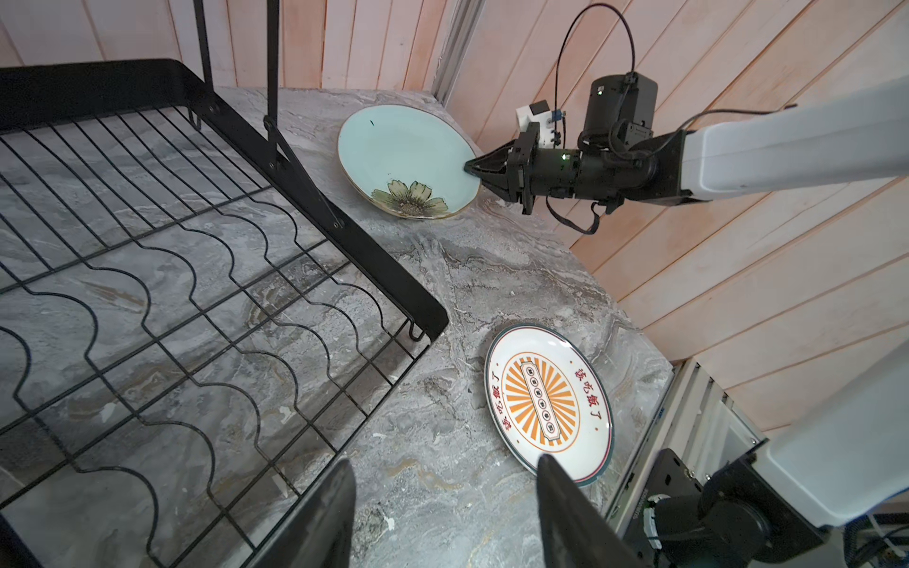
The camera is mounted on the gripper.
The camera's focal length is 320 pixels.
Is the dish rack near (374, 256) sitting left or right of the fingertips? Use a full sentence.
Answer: Compared with the jaws, the dish rack near (374, 256) is off to the left.
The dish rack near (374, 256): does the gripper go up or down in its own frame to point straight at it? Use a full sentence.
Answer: For pointing at the dish rack near (374, 256), the required vertical shift in the gripper frame is down.
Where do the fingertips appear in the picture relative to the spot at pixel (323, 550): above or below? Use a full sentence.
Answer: In the picture, the fingertips are above the spot at pixel (323, 550).
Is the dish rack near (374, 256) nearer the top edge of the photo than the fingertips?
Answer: Yes.
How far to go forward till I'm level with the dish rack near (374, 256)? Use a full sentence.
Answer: For the fingertips to be even with the dish rack near (374, 256), the arm must advance 25.3 centimeters.
